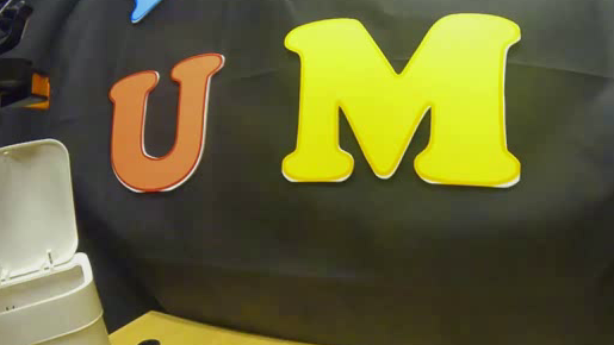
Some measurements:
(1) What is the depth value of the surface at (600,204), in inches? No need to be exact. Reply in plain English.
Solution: The surface at (600,204) appears at a camera distance of 15 inches.
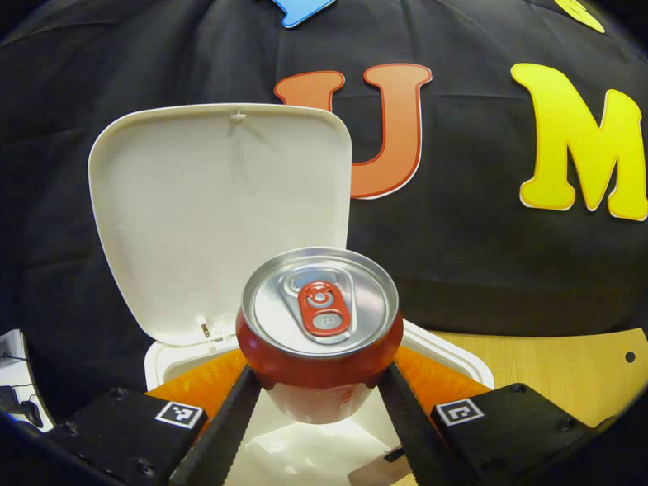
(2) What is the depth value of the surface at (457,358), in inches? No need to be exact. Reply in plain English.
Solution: The surface at (457,358) appears at a camera distance of 6 inches.
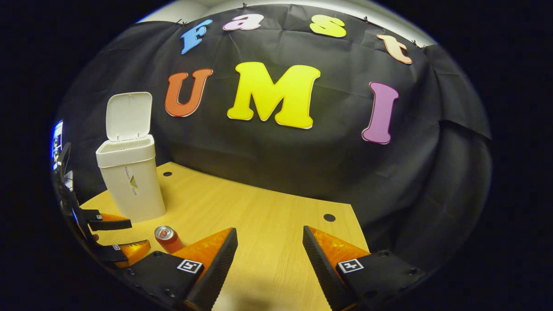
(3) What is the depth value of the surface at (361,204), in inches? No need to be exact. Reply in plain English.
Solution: The surface at (361,204) appears at a camera distance of 23 inches.
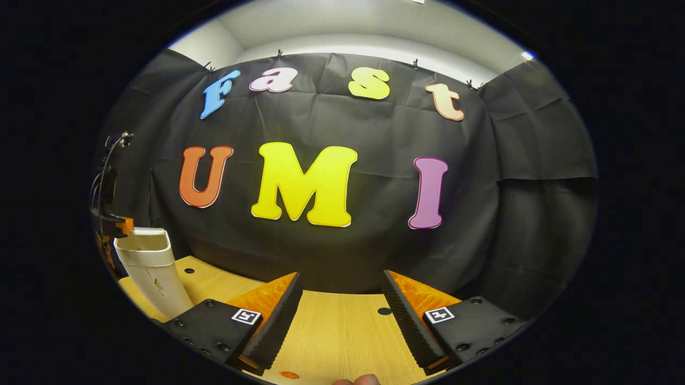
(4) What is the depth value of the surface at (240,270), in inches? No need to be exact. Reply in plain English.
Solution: The surface at (240,270) appears at a camera distance of 21 inches.
